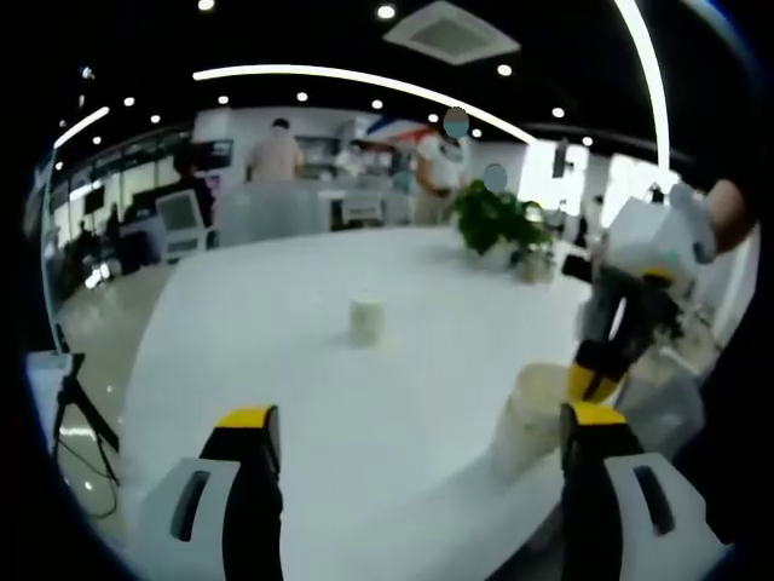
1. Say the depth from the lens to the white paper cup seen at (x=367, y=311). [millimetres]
414 millimetres
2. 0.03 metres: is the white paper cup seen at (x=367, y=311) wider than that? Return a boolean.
true
